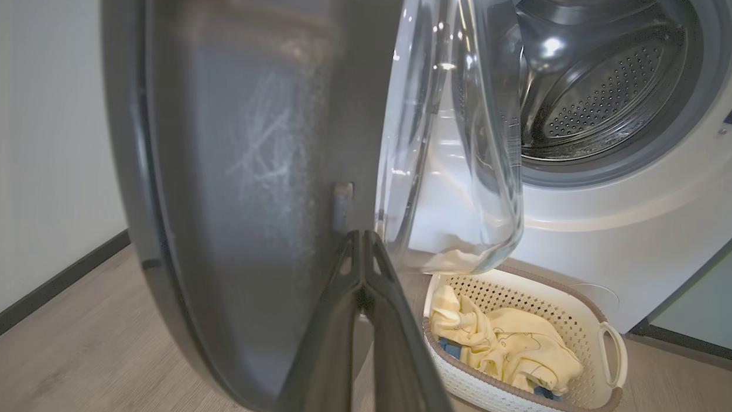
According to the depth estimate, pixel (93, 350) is 22.1 inches from the camera.
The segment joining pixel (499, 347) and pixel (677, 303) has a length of 13.1 inches.
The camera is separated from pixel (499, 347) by 20.9 inches.
